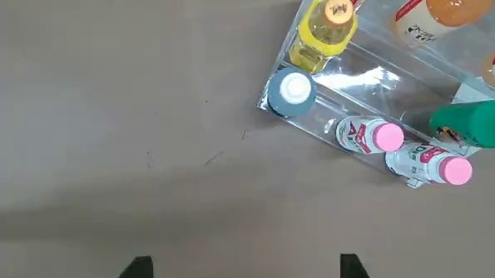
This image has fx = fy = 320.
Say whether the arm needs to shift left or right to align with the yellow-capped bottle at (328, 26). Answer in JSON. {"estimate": "right"}
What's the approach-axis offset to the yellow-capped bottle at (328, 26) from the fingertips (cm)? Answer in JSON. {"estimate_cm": 19.5}
